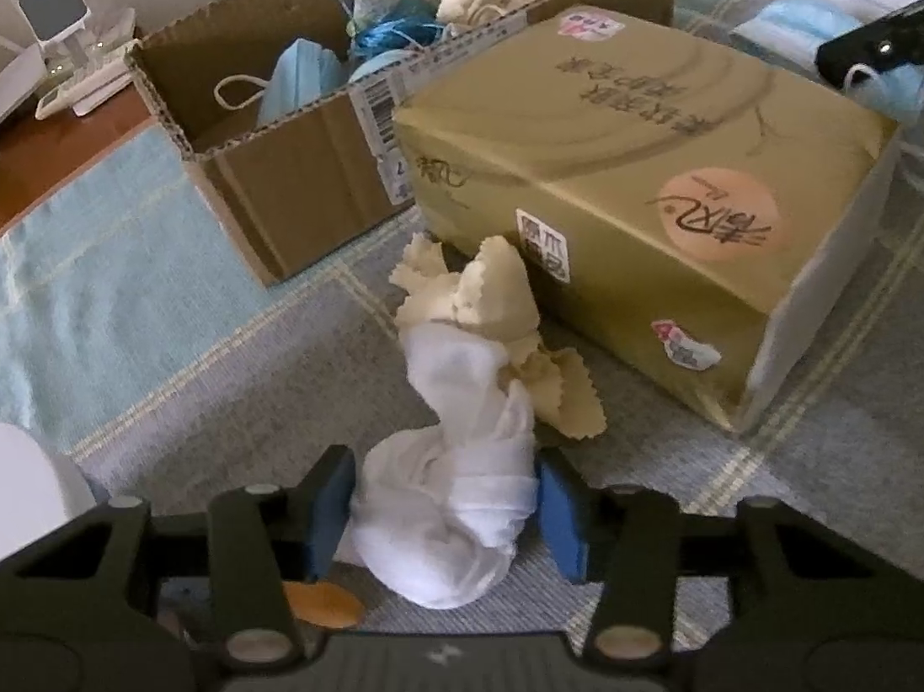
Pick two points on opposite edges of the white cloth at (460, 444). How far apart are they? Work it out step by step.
Physical span ~ 6.5 cm
Edge pixels: (413, 601), (492, 340)
Span in the image = sqrt((492 - 413)**2 + (601 - 340)**2) = 273 px
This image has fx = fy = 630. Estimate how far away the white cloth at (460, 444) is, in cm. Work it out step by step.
Distance = focal length * physical span / span in the image = 630 * 6.5 / 273 = 15.0 cm
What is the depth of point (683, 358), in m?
0.152
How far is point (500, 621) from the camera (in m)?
0.147
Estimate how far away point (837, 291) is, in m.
0.165
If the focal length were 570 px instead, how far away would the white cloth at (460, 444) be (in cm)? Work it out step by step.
Distance = focal length * physical span / span in the image = 570 * 6.5 / 273 = 13.6 cm
